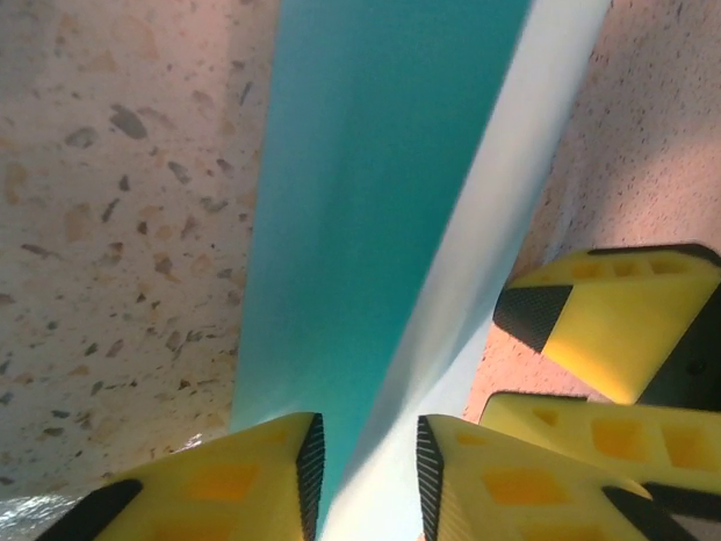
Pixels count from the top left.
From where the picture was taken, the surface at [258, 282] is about 83 mm away.
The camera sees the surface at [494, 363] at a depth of 172 mm.
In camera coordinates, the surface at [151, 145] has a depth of 62 mm.
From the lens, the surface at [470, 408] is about 175 mm away.
